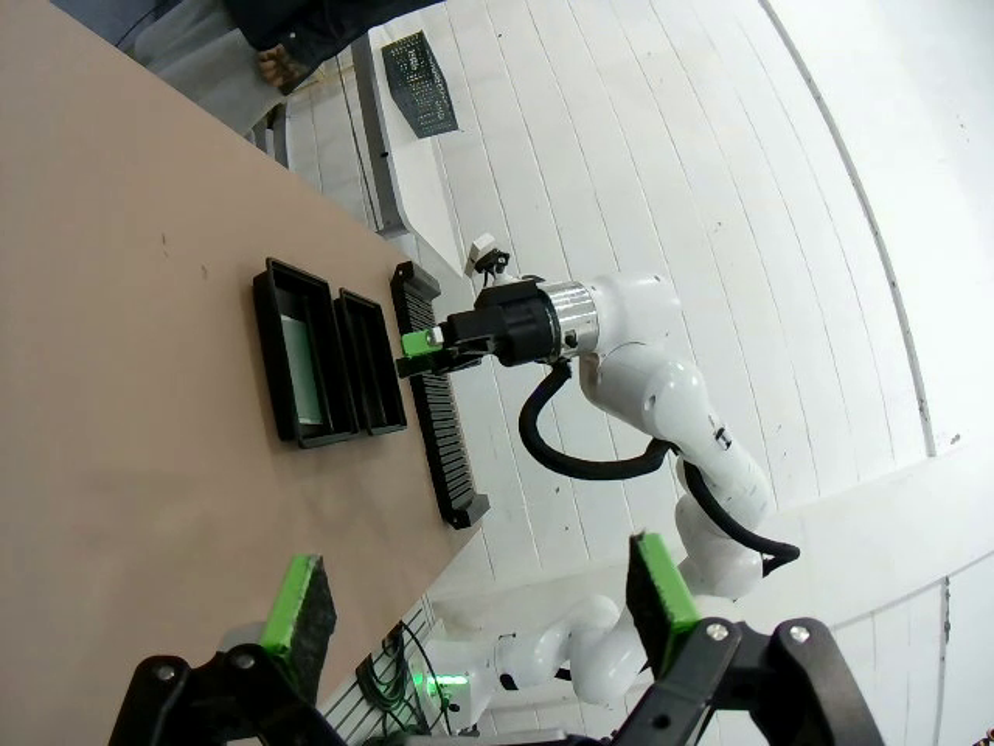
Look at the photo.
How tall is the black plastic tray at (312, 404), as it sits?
0.028 m
